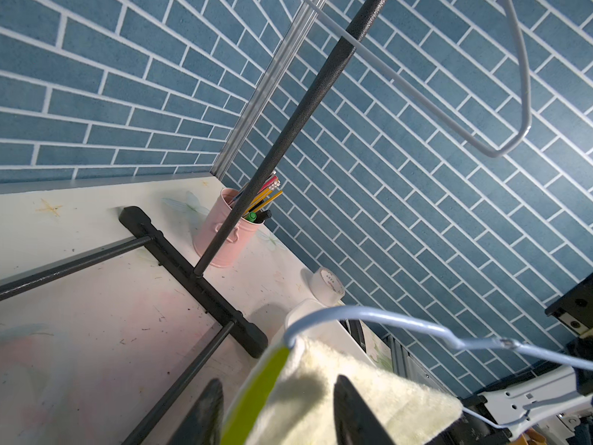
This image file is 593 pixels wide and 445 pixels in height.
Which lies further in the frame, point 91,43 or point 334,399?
point 91,43

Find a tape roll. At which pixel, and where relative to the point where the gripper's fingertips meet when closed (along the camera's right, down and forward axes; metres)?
[326,286], offset (0.080, 0.097, 0.532)

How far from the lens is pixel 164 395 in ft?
0.828

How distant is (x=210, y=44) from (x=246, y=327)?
47.3 centimetres

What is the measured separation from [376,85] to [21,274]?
736mm

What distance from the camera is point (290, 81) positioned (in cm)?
70.1

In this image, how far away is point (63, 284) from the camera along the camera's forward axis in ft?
0.868

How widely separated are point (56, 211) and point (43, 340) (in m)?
0.183

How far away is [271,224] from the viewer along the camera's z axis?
2.630 ft

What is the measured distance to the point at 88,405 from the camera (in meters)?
0.209

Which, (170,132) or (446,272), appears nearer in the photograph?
(170,132)

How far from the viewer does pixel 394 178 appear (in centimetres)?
68.5

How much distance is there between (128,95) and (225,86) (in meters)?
0.240

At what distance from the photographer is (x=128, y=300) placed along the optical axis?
30.2 cm

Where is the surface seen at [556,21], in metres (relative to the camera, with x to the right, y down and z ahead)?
(0.500, -0.363, 0.549)

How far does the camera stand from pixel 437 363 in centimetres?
76.1

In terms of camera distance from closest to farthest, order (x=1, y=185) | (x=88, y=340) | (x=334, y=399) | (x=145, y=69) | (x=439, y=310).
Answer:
1. (x=334, y=399)
2. (x=88, y=340)
3. (x=1, y=185)
4. (x=145, y=69)
5. (x=439, y=310)

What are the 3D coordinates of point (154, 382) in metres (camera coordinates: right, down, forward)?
(-0.158, 0.167, 0.256)
